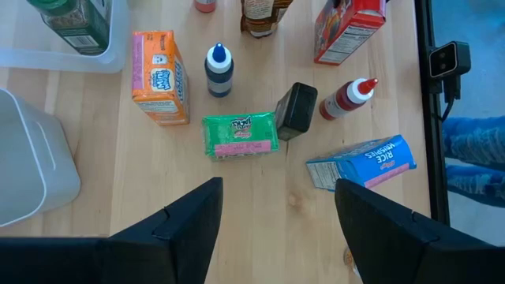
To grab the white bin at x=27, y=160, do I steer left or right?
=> Left
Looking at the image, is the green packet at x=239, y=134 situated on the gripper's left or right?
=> Left
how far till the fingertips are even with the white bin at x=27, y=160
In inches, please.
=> 7.9 inches
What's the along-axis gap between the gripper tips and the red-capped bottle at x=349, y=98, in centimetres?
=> 21.4 centimetres
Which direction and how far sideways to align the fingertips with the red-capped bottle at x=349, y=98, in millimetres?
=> Right by 104 millimetres
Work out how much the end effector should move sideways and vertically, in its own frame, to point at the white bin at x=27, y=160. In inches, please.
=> Left by 11.9 inches, down by 2.9 inches
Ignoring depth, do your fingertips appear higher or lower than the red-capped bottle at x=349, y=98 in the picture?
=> Lower
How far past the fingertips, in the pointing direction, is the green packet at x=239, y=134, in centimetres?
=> 13.5 centimetres
